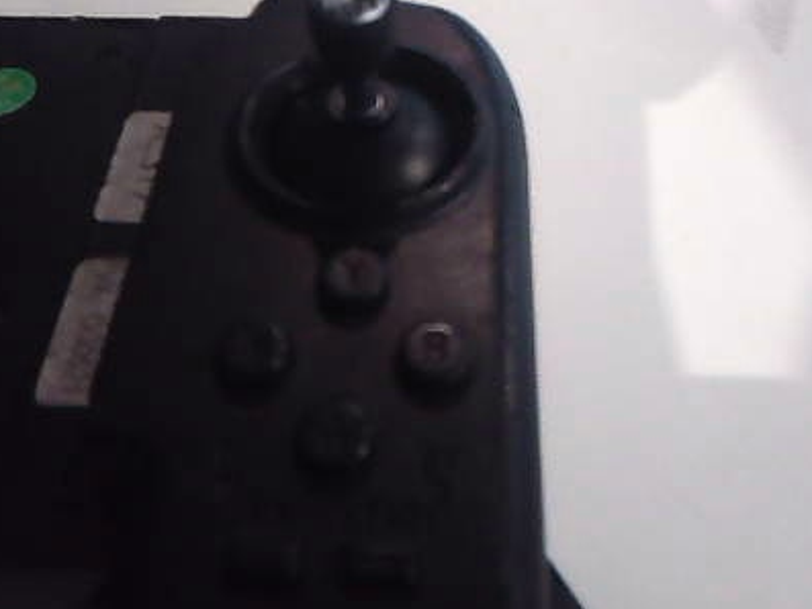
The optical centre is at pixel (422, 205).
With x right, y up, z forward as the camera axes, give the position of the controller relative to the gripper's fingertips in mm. -19, 27, -2
